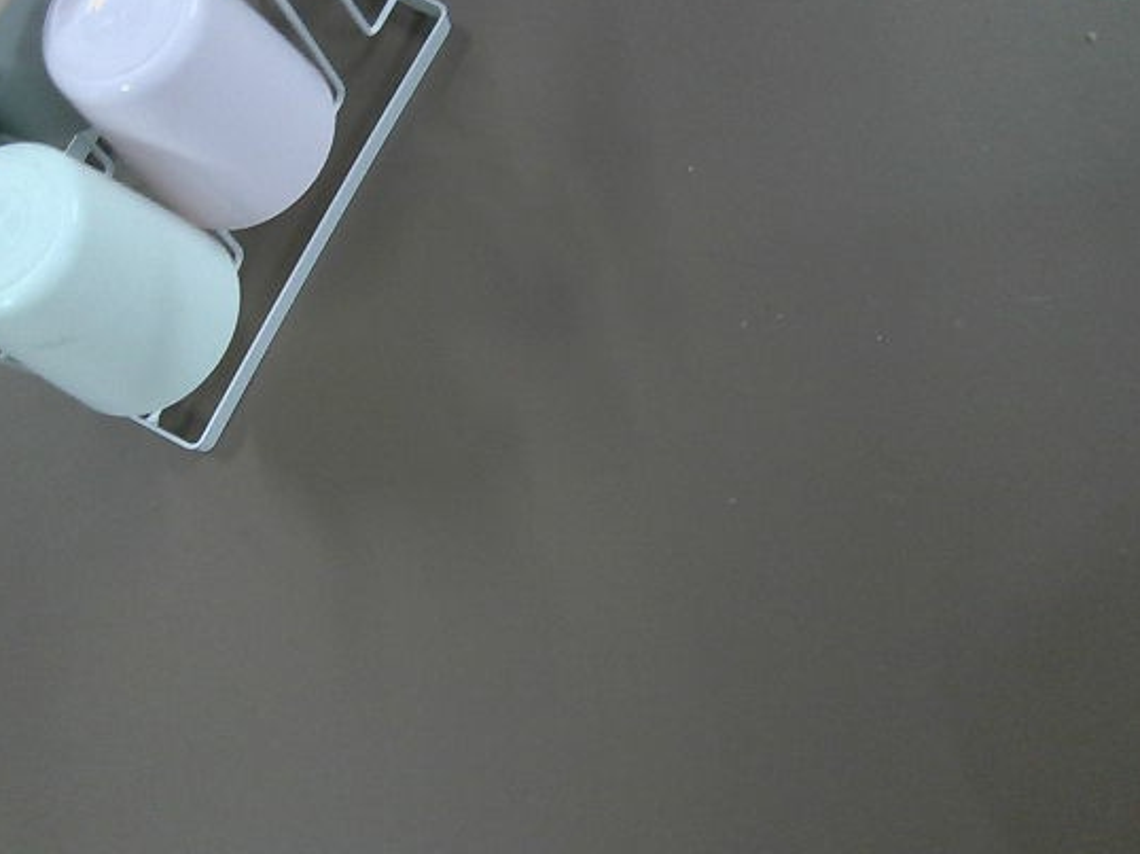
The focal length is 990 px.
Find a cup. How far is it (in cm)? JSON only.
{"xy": [219, 113], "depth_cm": 31.5}
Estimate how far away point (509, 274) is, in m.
0.43
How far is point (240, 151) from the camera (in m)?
0.33
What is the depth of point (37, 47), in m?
0.33
